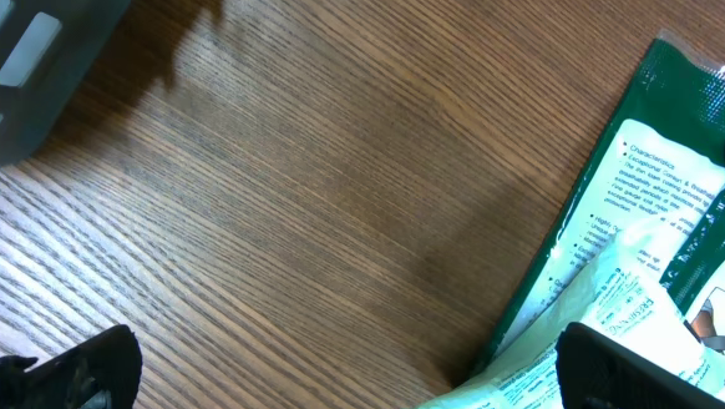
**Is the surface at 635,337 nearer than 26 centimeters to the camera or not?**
yes

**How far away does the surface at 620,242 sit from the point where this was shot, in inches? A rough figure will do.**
about 7 inches

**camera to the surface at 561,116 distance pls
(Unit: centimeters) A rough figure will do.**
about 19 centimeters

